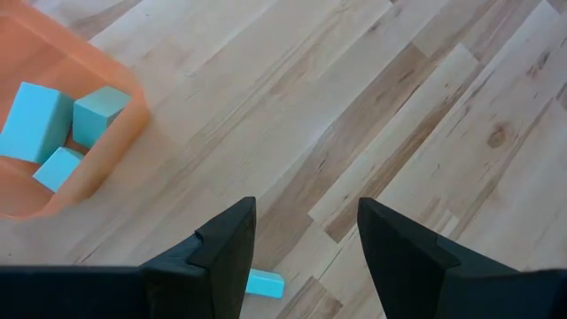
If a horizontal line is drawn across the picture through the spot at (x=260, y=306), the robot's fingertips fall above it.
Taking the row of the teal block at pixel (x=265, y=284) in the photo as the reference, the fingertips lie above it.
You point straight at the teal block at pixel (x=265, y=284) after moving 2.8 cm left and 12.6 cm down.
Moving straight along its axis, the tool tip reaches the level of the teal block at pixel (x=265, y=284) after 9.7 cm.
